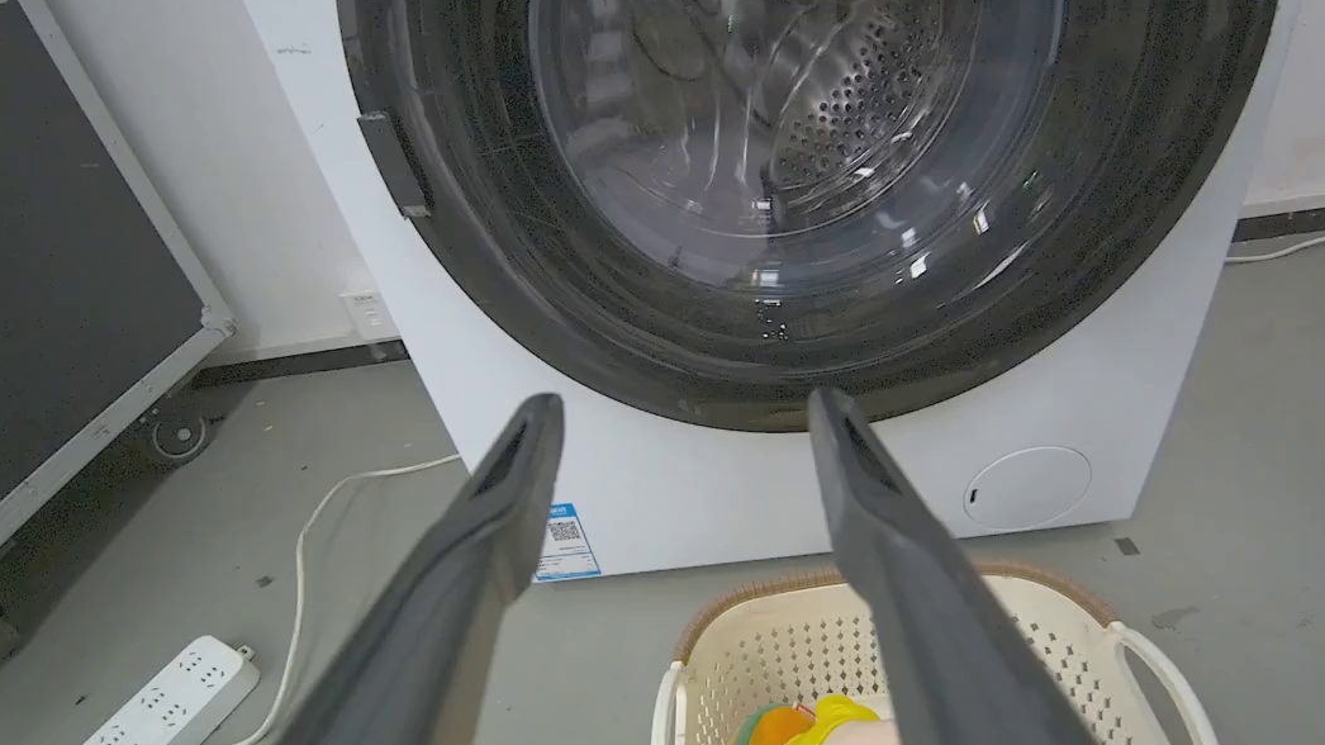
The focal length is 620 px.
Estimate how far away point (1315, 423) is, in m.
0.679
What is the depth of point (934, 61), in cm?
39.4
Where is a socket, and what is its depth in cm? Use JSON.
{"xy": [361, 302], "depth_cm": 107.0}
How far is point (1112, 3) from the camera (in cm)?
30.9
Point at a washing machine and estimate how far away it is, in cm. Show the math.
Location: (750, 169)
Edge pixels: (365, 256), (1223, 256)
Apparent span = 1223 - 365 = 858 px
Real span: about 60.6 cm
Depth = focal length * real span / apparent span = 620 * 60.6 / 858 = 43.8 cm
